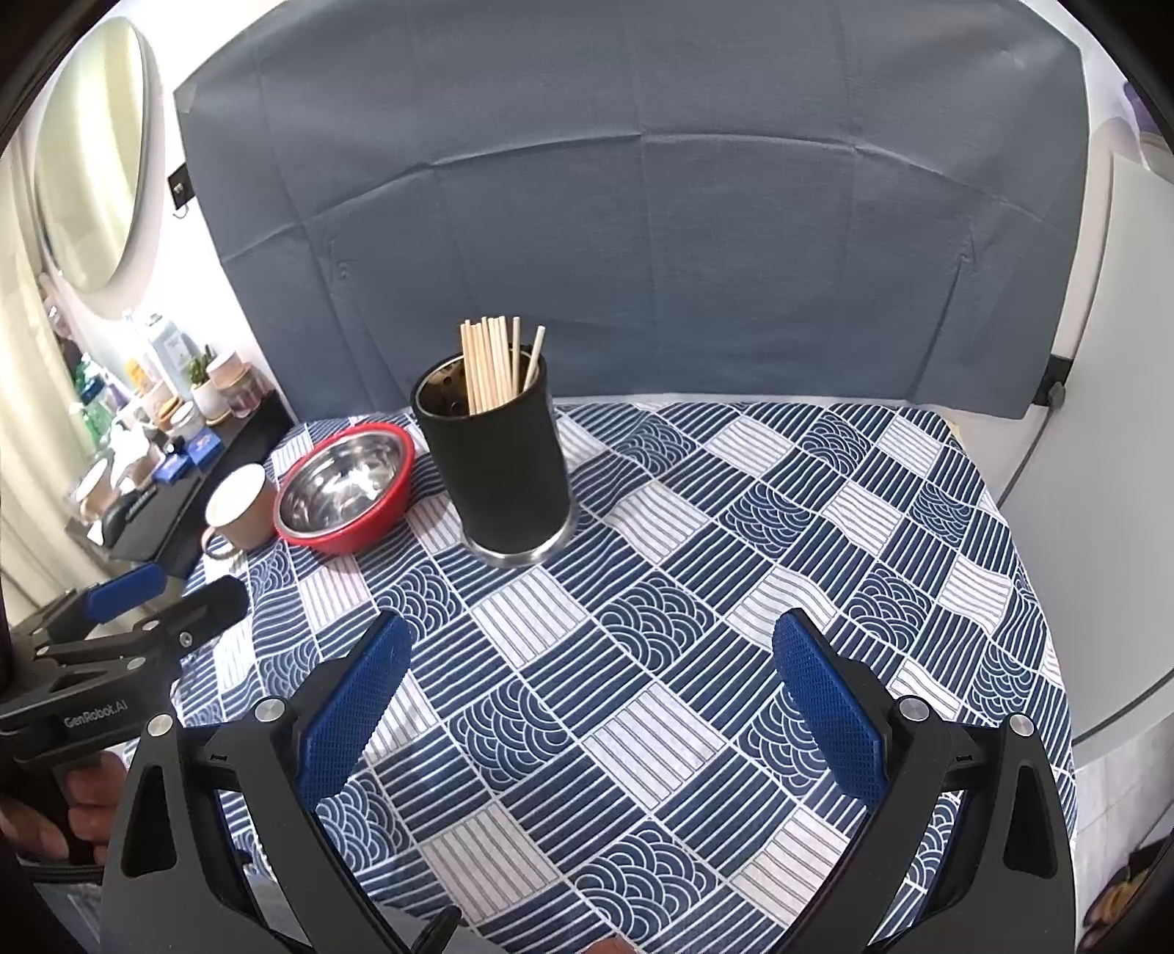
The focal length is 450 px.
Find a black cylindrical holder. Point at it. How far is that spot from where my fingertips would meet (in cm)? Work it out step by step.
Where the fingertips would meet: pixel (589, 614), depth ≈ 12.9 cm
Black cylindrical holder: pixel (499, 461), depth ≈ 32.7 cm
Forward = object depth − fingertip depth = 32.7 − 12.9 = 19.8 cm
Right of the fingertips ≈ -6.4 cm
Down from the fingertips ≈ -5.7 cm
Total distance = √(forward² + right² + down²) = √(19.8² + (-6.4)² + (-5.7)²) = 21.6 cm
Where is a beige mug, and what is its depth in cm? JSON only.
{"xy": [238, 511], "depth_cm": 40.9}
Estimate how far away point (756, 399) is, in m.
0.521
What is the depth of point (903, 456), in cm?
43.3
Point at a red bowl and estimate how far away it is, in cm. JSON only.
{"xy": [368, 528], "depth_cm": 39.4}
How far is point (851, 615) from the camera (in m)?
0.322
